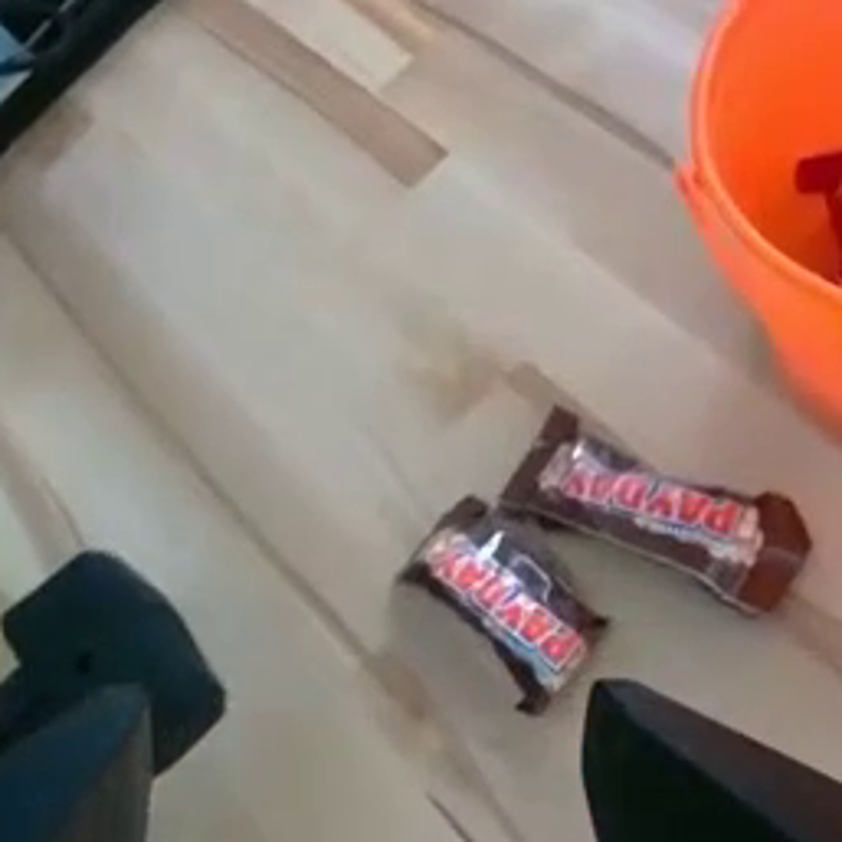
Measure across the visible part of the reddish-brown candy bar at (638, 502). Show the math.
Physical size ≈ 9.3 cm
Opposite edges: (528, 456), (798, 568)
Size in the image = √((798 - 528)² + (568 - 456)²) = 292 px
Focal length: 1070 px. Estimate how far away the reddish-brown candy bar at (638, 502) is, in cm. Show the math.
Distance from the camera = focal length · physical size / size in the image = 1070 · 9.3 / 292 = 34.1 cm
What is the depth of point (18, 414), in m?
0.487
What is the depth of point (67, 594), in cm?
33.2
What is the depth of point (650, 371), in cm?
37.7
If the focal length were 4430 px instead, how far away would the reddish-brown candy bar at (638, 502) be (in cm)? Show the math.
Distance from the camera = focal length · physical size / size in the image = 4430 · 9.3 / 292 = 141.1 cm
